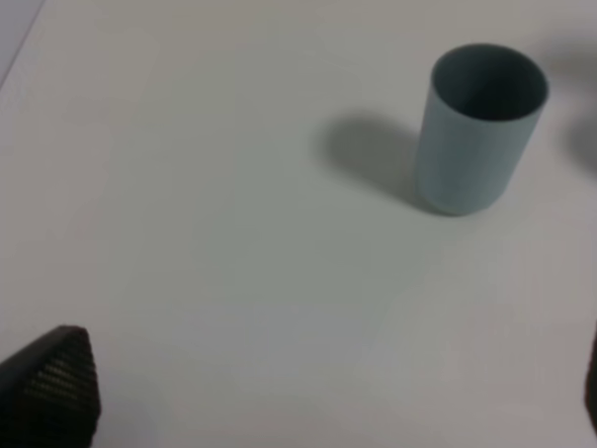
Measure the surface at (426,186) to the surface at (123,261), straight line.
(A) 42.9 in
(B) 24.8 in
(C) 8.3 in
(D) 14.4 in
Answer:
C
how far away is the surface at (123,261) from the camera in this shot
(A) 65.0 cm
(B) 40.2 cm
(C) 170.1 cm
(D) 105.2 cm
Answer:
B
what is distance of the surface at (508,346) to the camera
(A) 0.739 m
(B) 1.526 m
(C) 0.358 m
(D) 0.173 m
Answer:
C
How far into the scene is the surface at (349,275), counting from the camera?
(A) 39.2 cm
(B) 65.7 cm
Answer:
A
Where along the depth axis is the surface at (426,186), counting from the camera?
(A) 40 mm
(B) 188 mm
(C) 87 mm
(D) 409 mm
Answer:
D
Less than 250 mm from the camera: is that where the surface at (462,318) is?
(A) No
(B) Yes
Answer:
A
